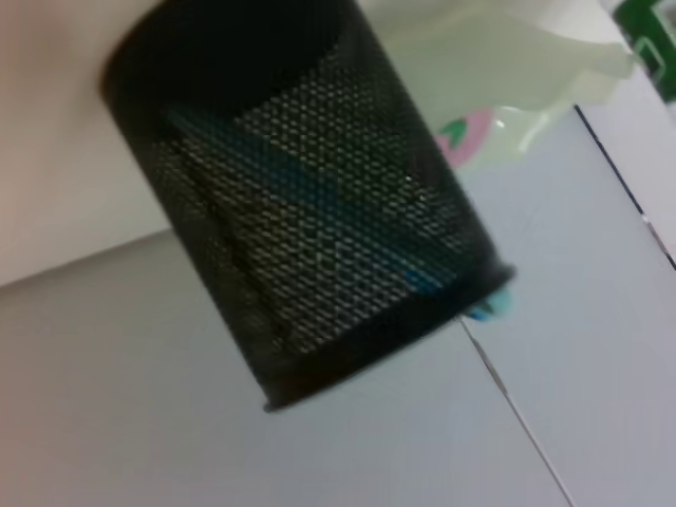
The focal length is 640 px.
What depth does the camera see point x=315, y=94 at in cm? Use a full sentence.
Point x=315, y=94 is at a depth of 17.2 centimetres.
Estimate how far from the lens point x=277, y=54 is. (Unit: cm) Use a full sentence.
Point x=277, y=54 sits 17.6 centimetres from the camera.
Is point x=267, y=283 set back farther from the camera than point x=611, y=302? Return a boolean.
false
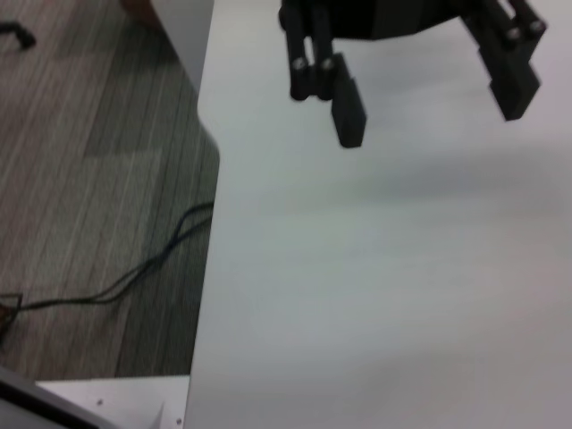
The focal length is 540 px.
What depth does the camera see point x=125, y=89 at in cm? Use a full sentence.
Point x=125, y=89 is at a depth of 170.5 centimetres.
Estimate how far from the lens point x=248, y=309 is. (Unit: cm) Use a full sentence.
Point x=248, y=309 sits 30.8 centimetres from the camera.
Is point x=5, y=300 set back farther from the camera than point x=411, y=374? Return a boolean.
true
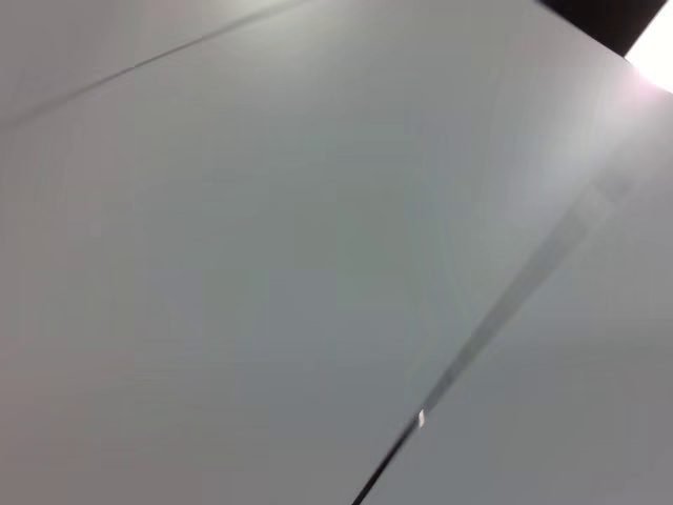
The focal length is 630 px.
What depth does the camera see point x=221, y=108 at in cm? Use a full sentence.
Point x=221, y=108 is at a depth of 52.2 centimetres.
Estimate how far from the lens point x=178, y=304 is. (Unit: cm) Use a full sentence.
Point x=178, y=304 sits 43.2 centimetres from the camera.
